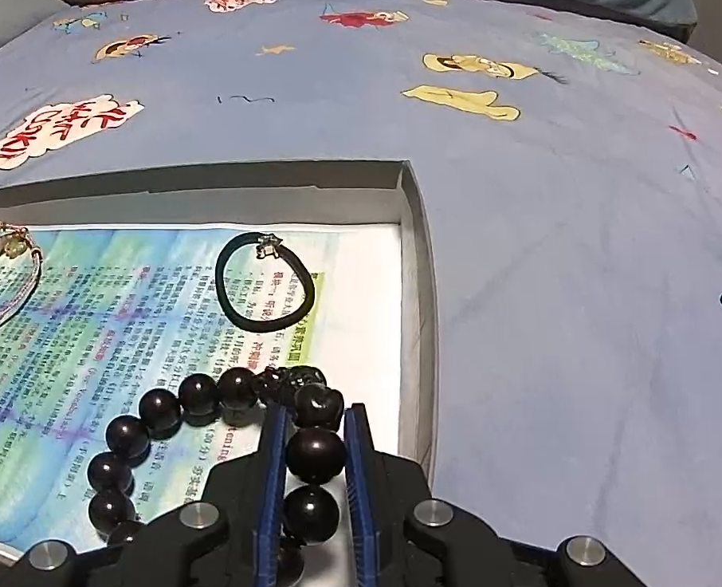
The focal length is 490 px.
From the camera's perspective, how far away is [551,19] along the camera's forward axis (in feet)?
2.53

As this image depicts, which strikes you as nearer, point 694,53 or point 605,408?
point 605,408

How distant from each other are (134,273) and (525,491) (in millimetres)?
193

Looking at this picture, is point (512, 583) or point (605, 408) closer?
point (512, 583)

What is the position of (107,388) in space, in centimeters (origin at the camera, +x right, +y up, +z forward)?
(-9.6, -3.7, 16.8)

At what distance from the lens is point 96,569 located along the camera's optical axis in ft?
0.20

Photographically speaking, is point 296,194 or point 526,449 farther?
point 296,194

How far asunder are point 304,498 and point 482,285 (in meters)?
0.14

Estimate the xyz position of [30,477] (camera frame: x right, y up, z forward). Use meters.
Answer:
(-0.115, -0.065, 0.135)

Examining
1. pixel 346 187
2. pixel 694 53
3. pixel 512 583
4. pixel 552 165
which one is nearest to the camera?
pixel 512 583

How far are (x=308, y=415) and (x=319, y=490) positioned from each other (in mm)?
20

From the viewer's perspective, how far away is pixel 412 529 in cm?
7.4

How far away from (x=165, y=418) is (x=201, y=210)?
0.405 feet

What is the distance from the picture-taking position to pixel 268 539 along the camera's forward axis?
7.0cm

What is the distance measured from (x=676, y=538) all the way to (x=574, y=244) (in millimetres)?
157

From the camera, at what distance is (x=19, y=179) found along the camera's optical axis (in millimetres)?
304

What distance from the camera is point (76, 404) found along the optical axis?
0.16m

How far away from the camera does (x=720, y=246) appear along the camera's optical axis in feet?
0.80

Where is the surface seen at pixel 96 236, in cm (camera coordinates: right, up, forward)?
(-14.5, 3.2, 24.2)

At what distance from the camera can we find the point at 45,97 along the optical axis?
44.8 cm

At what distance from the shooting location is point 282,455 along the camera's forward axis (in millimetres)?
100

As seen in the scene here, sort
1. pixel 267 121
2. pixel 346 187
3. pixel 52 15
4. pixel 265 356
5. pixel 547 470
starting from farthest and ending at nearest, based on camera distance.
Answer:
pixel 52 15 > pixel 267 121 > pixel 346 187 > pixel 265 356 > pixel 547 470

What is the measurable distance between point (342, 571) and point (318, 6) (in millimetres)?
847
